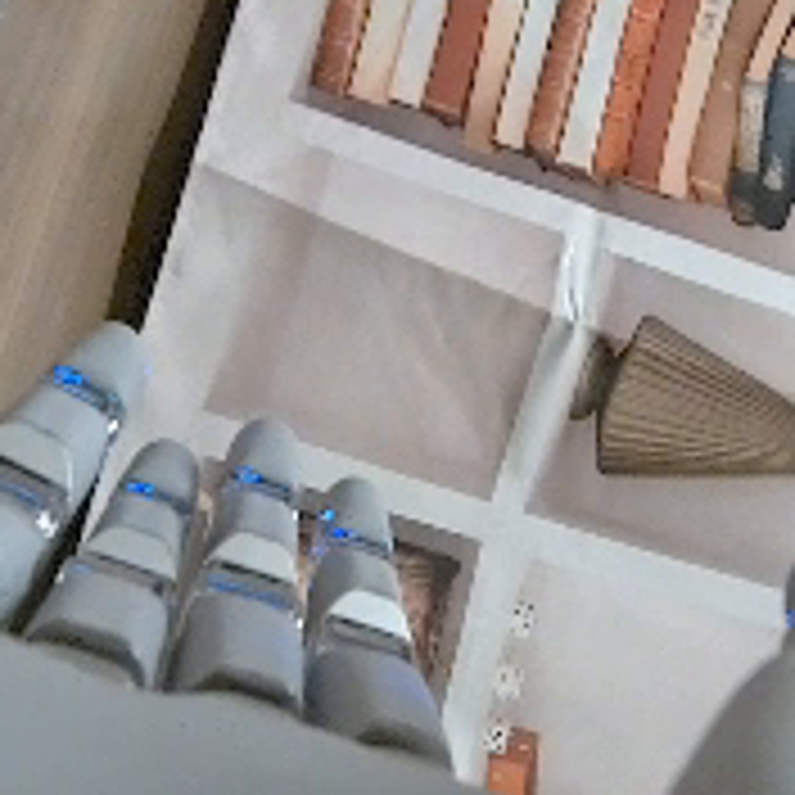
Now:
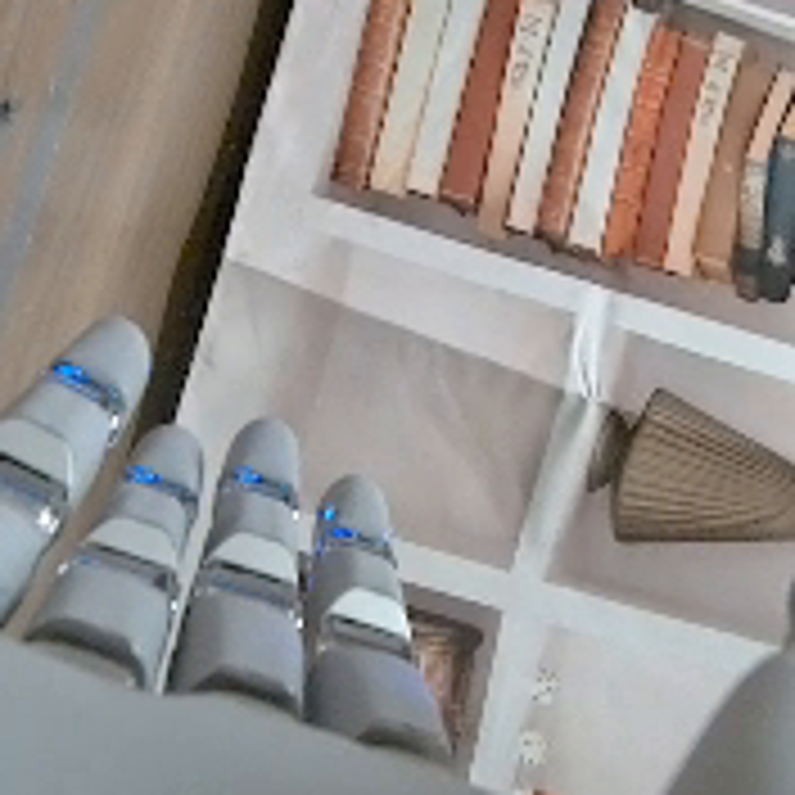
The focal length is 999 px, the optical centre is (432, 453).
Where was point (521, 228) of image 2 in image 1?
[509, 143]
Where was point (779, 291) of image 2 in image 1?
[775, 217]
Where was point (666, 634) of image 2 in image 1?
[648, 570]
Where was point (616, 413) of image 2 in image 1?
[603, 339]
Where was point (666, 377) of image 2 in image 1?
[656, 303]
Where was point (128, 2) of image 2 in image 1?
out of view
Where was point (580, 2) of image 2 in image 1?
out of view
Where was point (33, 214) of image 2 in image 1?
out of view
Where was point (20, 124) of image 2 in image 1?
out of view
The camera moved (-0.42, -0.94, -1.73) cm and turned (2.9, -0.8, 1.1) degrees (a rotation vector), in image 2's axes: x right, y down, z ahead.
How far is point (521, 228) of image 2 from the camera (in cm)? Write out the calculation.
Same point in image 1: (509, 143)
Lens distortion: small, but non-square pixels can throw off triangulation
Estimated depth: about 51.7 cm
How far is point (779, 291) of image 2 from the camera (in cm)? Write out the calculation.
Same point in image 1: (775, 217)
Lens distortion: small, but non-square pixels can throw off triangulation
Estimated depth: about 53.2 cm
